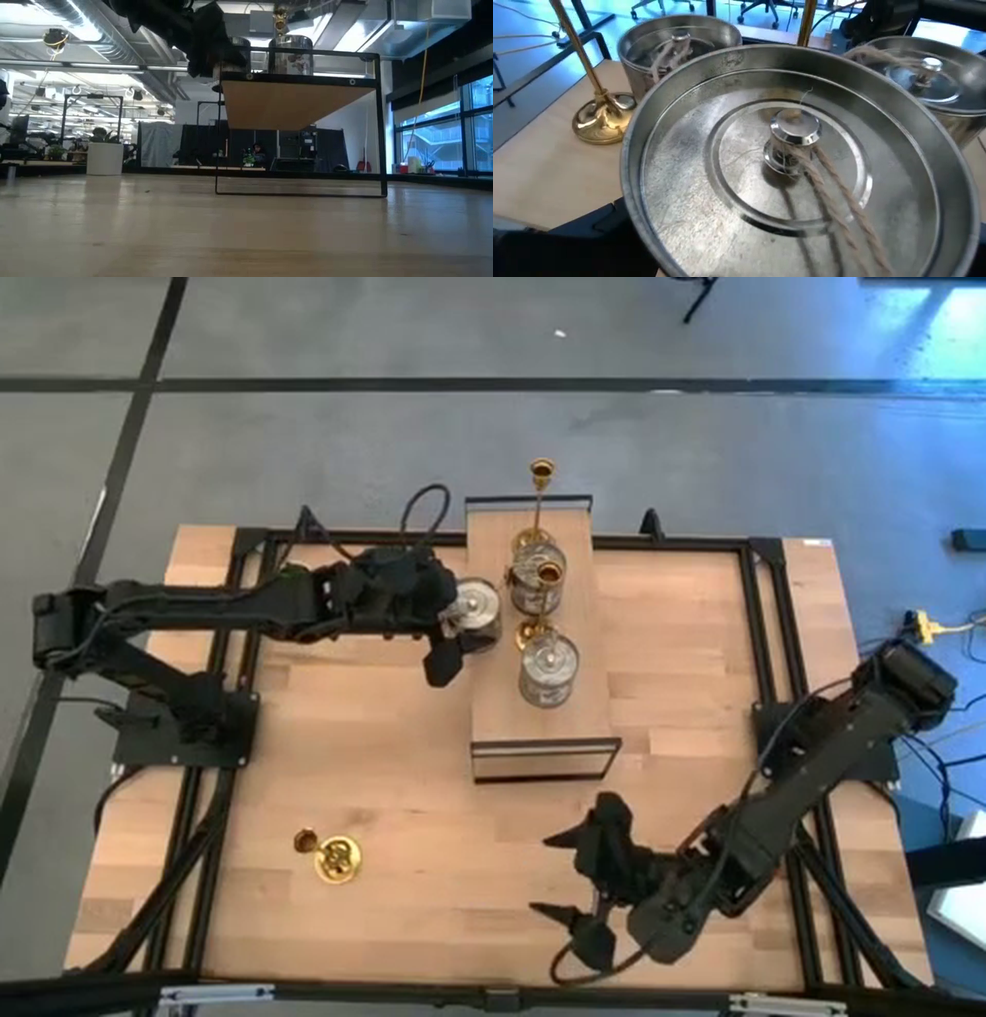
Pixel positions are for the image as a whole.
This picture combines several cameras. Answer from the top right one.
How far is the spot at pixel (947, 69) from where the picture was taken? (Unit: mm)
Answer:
It's roughly 150 millimeters from the lens.
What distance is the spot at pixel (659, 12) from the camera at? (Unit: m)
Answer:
It's about 2.843 meters away.
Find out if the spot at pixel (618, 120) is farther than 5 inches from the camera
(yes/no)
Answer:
yes
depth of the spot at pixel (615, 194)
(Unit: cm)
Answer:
That's 18.3 centimeters.
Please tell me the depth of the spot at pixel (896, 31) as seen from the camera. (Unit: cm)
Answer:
45.6 centimeters.
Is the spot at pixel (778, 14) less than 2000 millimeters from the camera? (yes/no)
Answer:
no
